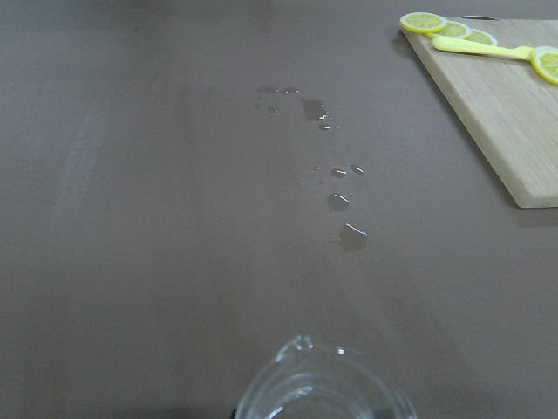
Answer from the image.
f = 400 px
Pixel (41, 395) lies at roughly 215 millimeters from the camera.
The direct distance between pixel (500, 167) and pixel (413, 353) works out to 201 millimeters.
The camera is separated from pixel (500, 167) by 357 millimeters.
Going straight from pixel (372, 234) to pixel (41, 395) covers 233 millimeters.
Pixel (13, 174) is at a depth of 320 millimeters.
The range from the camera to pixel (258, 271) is 278 millimeters.
